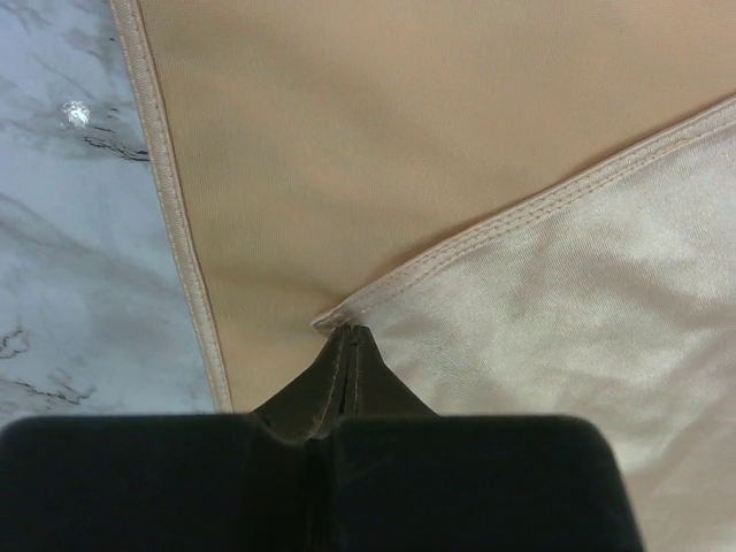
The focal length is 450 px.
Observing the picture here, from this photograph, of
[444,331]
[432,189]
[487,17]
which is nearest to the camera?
[487,17]

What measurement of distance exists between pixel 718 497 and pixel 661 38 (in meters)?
0.192

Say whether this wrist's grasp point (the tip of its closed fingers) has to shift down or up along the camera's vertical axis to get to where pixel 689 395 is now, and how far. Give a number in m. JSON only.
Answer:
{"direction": "down", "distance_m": 0.024}

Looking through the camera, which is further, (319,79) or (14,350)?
(14,350)

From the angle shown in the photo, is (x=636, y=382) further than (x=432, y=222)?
Yes

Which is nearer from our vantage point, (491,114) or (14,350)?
(491,114)

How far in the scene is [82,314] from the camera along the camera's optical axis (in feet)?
0.500

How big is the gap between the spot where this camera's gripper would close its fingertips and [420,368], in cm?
3.0

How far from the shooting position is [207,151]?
0.415 feet

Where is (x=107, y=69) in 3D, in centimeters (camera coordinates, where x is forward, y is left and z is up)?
(11.7, 6.9, 5.5)

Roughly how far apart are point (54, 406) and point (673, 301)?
8.96 inches

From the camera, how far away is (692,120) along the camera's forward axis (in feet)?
0.401

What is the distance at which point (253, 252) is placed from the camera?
141 millimetres

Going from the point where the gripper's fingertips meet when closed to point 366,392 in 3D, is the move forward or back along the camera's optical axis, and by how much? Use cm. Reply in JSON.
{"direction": "back", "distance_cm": 5.9}

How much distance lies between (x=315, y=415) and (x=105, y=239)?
0.334 feet

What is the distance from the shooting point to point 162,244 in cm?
14.0

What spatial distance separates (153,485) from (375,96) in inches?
4.32

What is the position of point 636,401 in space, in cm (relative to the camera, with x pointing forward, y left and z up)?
(16.9, -10.1, -4.7)

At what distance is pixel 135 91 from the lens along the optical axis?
0.393 ft

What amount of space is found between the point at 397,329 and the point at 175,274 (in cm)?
7.5

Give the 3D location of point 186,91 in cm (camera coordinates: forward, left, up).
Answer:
(11.9, 4.9, 5.0)

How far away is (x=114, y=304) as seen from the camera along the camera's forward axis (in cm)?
15.0

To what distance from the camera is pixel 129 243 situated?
14.0 centimetres

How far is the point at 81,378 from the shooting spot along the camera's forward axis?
0.542ft

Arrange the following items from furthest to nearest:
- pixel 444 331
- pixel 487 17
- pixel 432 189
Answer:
pixel 444 331
pixel 432 189
pixel 487 17

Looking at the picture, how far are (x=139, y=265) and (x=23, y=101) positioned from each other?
0.174ft

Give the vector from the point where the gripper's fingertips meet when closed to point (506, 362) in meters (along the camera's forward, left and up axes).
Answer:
(0.012, -0.054, -0.010)
